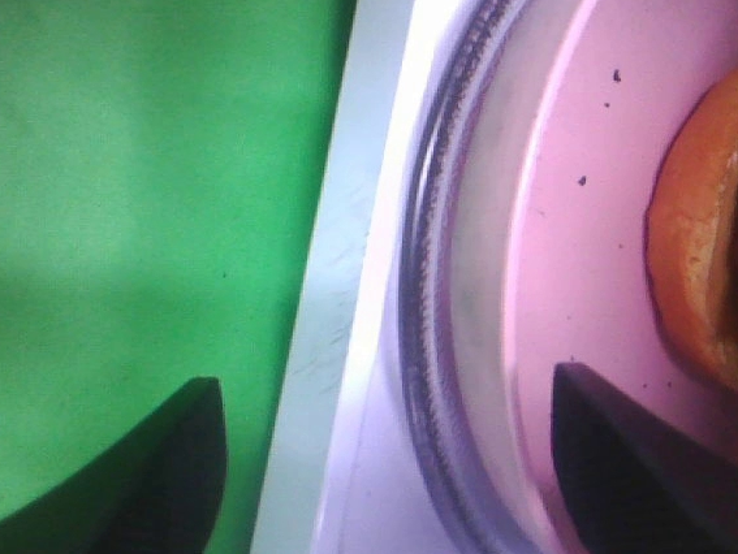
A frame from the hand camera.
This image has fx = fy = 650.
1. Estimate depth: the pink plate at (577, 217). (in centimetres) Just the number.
18.2
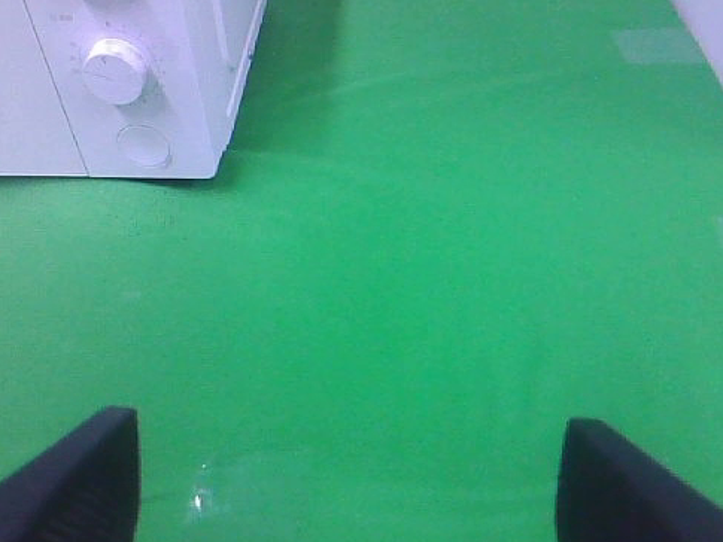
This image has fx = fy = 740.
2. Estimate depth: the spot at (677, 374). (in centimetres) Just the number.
43.5
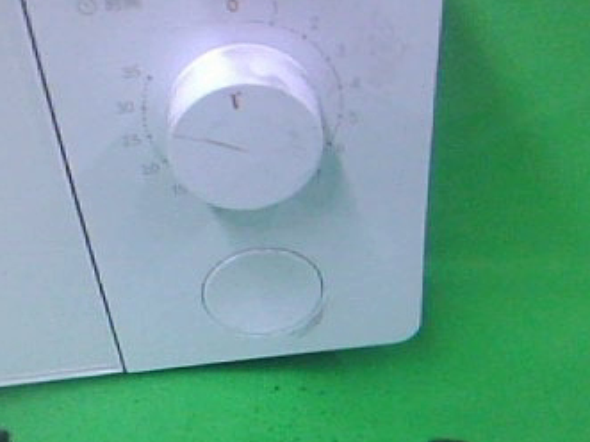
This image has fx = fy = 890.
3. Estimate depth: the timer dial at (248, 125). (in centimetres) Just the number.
20.1
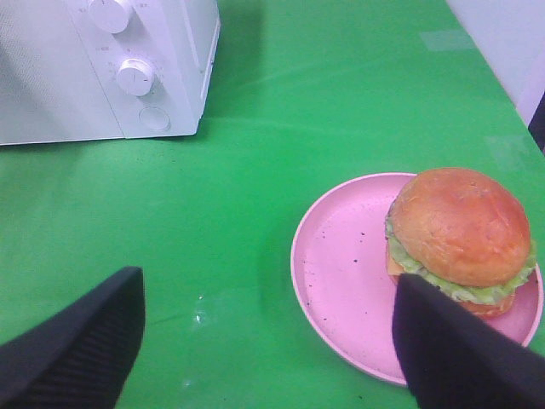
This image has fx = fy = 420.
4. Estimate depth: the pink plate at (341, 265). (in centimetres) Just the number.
40.3
